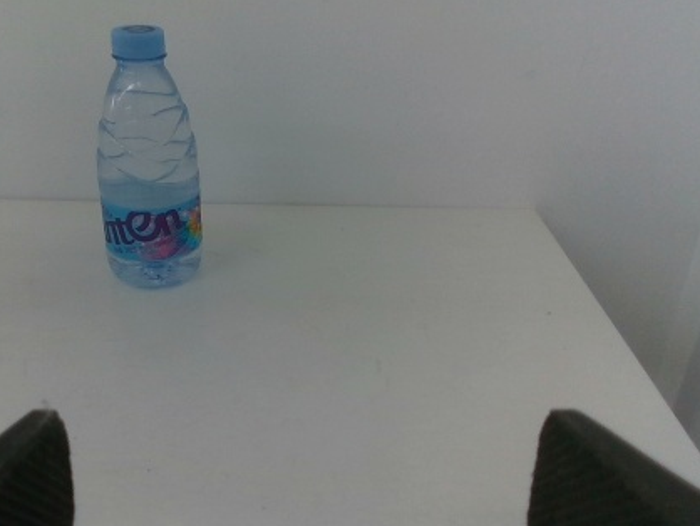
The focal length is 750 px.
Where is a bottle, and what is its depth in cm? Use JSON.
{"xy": [146, 154], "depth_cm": 47.7}
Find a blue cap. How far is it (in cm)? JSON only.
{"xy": [138, 41], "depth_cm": 46.0}
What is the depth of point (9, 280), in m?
0.529
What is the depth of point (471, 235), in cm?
60.7
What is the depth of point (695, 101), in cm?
60.5
